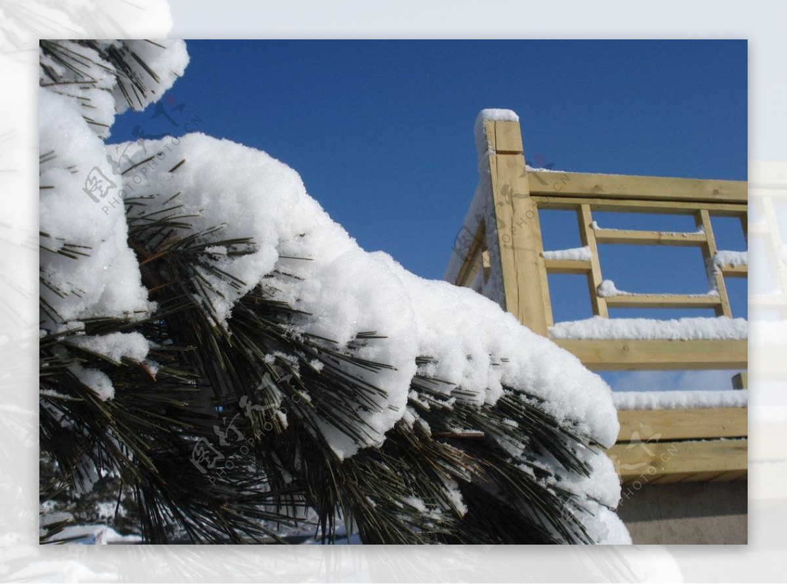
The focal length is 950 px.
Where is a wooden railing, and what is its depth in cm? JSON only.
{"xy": [532, 303], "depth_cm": 384.6}
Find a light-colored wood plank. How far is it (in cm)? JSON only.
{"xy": [645, 188], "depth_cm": 416.6}
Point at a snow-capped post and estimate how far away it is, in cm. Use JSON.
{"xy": [515, 218], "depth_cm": 398.0}
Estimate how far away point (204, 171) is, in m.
2.380
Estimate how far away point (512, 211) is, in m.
3.987
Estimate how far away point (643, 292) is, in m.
3.971
